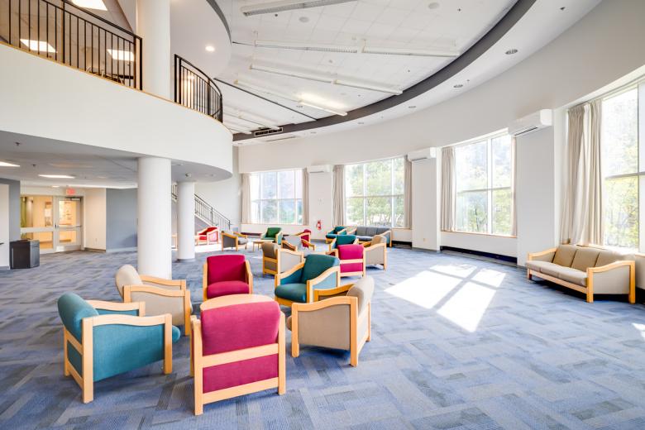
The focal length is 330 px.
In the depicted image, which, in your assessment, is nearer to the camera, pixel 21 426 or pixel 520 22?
pixel 21 426

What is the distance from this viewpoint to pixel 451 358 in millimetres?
3529

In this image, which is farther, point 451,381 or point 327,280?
point 327,280

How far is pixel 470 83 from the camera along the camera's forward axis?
30.4ft

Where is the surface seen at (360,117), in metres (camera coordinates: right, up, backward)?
(1.43, 3.68, -12.59)

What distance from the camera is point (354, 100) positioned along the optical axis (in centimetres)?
1170

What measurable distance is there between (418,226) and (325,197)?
16.1 feet

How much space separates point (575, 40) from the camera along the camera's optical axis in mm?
6402

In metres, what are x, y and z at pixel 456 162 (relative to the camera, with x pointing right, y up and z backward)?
(4.45, 1.75, -11.07)

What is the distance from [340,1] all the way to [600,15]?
180 inches

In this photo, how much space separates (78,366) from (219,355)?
130 centimetres

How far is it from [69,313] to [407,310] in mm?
4236

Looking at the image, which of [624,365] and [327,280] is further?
[327,280]

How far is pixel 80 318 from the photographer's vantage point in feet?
8.98

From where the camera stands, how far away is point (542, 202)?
747 centimetres

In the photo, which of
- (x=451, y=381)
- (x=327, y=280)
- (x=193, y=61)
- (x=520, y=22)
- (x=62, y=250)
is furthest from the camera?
(x=62, y=250)

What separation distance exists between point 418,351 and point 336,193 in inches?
465

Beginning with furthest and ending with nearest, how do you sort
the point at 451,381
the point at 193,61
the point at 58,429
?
the point at 193,61
the point at 451,381
the point at 58,429

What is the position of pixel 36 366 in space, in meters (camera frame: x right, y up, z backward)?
(-2.91, -1.55, -3.38)

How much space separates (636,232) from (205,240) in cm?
1369

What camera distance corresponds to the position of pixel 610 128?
6.34 metres

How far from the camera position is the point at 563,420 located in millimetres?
2504

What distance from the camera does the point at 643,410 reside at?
2621mm
